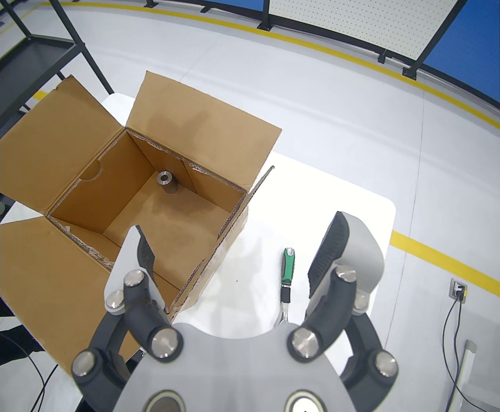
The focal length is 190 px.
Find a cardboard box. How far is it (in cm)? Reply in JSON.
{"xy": [87, 172], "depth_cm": 36.5}
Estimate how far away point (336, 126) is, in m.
1.376
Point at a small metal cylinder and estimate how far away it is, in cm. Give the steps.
Pixel: (165, 179)
Edge pixels: (160, 172), (175, 191)
Size in pixels = sqrt((175 - 160)^2 + (191 - 172)^2) = 24 px
Actual size ≈ 6.1 cm
Depth = focal length * actual size / size in pixels = 190 * 6.1 / 24 = 48.3 cm
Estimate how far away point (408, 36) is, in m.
1.409
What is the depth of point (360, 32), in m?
1.559
